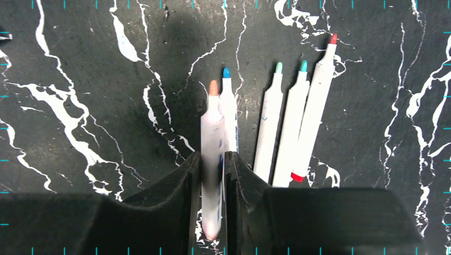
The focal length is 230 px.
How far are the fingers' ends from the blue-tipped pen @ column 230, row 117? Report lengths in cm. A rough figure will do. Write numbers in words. three centimetres
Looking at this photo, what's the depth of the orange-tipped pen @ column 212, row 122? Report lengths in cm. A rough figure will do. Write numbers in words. fourteen centimetres
